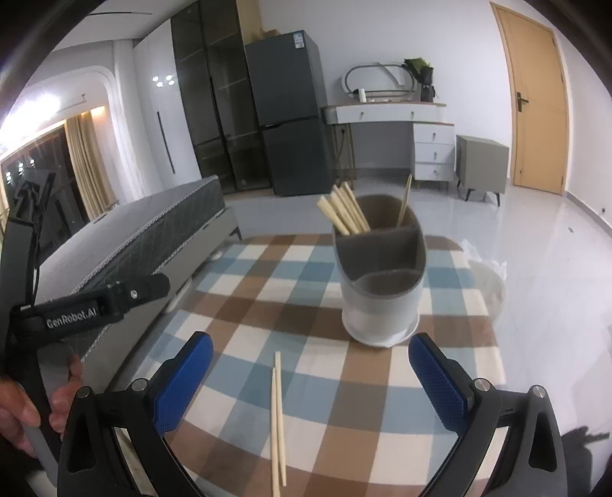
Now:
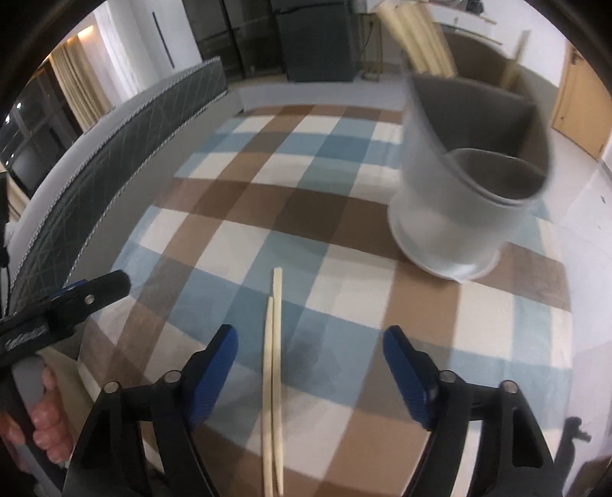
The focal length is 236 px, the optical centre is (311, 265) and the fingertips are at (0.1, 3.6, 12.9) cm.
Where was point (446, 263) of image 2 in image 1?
[379, 337]
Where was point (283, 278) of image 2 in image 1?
[281, 357]
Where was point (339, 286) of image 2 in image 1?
[314, 359]
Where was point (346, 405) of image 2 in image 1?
[322, 423]
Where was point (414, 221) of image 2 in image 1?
[352, 318]
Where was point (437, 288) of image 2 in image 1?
[376, 353]
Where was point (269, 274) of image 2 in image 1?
[272, 356]
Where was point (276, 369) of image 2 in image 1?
[279, 406]
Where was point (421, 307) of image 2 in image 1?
[365, 365]
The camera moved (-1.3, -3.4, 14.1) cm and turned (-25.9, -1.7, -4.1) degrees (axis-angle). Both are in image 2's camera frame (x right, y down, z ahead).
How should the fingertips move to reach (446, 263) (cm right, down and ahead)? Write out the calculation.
In image 1: (379, 337)
Lens distortion: too large to triangulate
Depth ~ 16.1 cm
Right of the camera ~ 10.4 cm
Down from the camera ~ -0.1 cm
From the fingertips = (right, down, depth) - fingertips = (10.4, -0.1, 16.1) - (0.1, 3.6, 12.9) = (10.3, -3.7, 3.2) cm
Between the fingers? no
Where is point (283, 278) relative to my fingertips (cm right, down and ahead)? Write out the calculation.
In image 1: (281, 357)
Lens distortion: too large to triangulate
Depth ~ 20.4 cm
Right of the camera = (x - centre x) * depth / focal length = (283 - 311) * 20.4 / 236 = -2.4 cm
Down from the camera = (y - centre y) * depth / focal length = (278 - 265) * 20.4 / 236 = 1.1 cm
From the fingertips = (right, down, depth) - fingertips = (-2.4, 1.1, 20.4) - (0.1, 3.6, 12.9) = (-2.5, -2.5, 7.5) cm
Between the fingers? no
